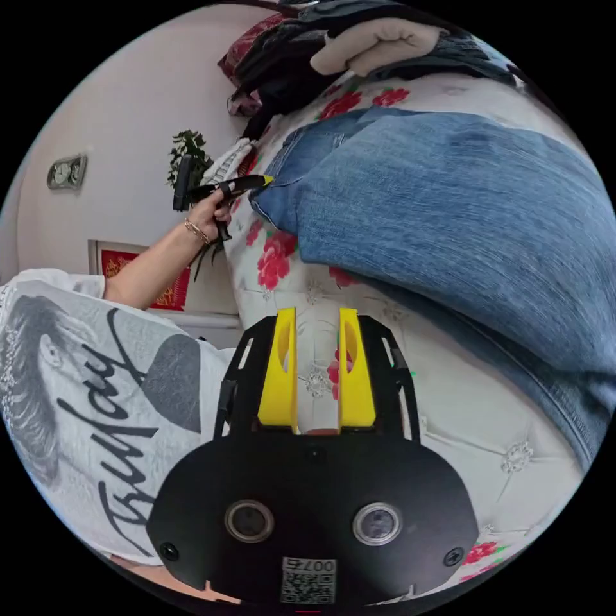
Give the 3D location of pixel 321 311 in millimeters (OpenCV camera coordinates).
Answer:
(17, -3, 245)

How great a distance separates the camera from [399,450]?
42 millimetres

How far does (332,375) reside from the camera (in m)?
0.214

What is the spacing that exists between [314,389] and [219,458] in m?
0.204

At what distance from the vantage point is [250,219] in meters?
0.536

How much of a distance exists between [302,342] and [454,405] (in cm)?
19.9

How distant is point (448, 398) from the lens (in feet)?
0.410

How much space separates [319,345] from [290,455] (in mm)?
191

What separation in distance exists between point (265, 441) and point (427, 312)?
16.7 centimetres

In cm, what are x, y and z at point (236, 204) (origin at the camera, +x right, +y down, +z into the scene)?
(-34.4, -51.7, 72.2)

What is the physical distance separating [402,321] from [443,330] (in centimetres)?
4.4

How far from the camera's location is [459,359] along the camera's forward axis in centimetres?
12.3

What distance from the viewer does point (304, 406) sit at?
0.792ft

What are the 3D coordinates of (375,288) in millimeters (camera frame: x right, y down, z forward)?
(76, -29, 195)

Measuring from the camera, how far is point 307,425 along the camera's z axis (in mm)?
233

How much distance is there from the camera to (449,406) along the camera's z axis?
12.2 cm

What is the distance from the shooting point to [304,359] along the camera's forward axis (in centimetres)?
25.0
